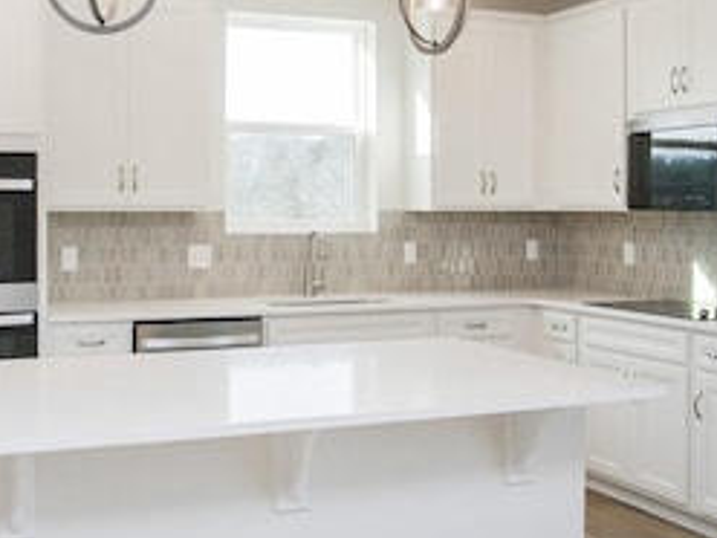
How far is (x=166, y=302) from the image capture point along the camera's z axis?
4.96m

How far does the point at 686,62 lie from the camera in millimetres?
4622

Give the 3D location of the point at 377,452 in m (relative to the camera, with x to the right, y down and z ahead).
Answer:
(0.05, 0.49, 2.89)

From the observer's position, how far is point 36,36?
4.35 metres

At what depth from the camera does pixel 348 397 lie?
8.42 feet

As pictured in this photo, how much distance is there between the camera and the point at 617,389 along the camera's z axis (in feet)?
9.05

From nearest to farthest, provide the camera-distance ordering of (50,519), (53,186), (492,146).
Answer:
(50,519), (53,186), (492,146)

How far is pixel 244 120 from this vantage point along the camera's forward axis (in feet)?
17.5

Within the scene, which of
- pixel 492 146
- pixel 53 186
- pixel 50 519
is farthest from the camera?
pixel 492 146

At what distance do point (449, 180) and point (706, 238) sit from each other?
4.19 ft

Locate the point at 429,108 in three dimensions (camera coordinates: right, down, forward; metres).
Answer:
(0.36, -0.84, 5.40)

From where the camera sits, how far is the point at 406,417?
242 cm

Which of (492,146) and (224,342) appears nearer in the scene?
(224,342)

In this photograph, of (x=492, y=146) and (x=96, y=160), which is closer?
(x=96, y=160)

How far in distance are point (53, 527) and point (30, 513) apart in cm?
8

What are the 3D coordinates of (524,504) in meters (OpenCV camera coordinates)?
(0.47, 0.67, 3.09)

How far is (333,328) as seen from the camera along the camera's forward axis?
190 inches

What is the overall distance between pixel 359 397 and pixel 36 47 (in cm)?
259

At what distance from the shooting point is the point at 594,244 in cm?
589

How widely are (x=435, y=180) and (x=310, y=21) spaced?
106 cm

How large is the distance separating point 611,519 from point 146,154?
2.64 m

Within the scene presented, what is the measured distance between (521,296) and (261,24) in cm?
196

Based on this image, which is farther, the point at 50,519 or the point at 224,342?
the point at 224,342
